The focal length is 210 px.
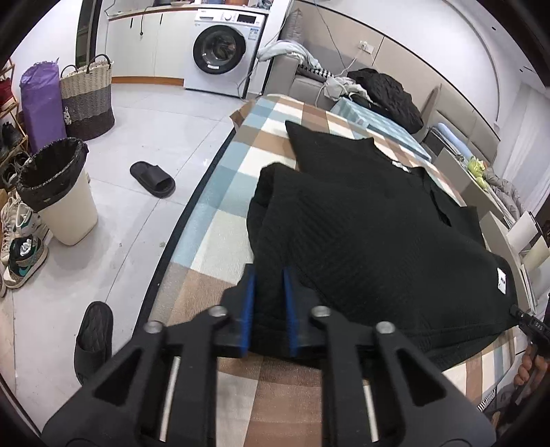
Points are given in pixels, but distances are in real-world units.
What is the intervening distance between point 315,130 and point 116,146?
129.2cm

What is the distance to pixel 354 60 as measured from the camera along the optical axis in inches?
78.65

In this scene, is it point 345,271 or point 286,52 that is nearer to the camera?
point 345,271

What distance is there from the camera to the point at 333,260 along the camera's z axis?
0.150 m

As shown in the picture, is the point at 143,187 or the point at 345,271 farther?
the point at 143,187

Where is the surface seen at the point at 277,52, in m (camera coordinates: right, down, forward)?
(0.072, -1.448, 1.467)

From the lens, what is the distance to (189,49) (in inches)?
64.62

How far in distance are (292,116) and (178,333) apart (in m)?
0.514

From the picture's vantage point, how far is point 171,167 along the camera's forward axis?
107.3 centimetres

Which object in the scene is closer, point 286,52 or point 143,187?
point 143,187

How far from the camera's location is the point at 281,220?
157mm

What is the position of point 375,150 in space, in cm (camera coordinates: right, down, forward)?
(26.1, -16.2, 45.8)

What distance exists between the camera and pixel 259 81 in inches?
73.60

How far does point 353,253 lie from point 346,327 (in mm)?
94

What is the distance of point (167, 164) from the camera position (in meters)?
1.087

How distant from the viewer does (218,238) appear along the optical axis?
194mm

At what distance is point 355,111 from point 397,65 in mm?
1869

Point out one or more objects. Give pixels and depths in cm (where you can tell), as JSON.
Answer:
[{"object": "woven basket", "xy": [88, 100]}, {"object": "checked cloth", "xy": [220, 206], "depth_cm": 22.3}, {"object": "lined bin", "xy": [58, 193]}, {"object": "washing machine", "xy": [222, 52], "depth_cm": 166.8}, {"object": "black knit sweater", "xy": [371, 220]}]
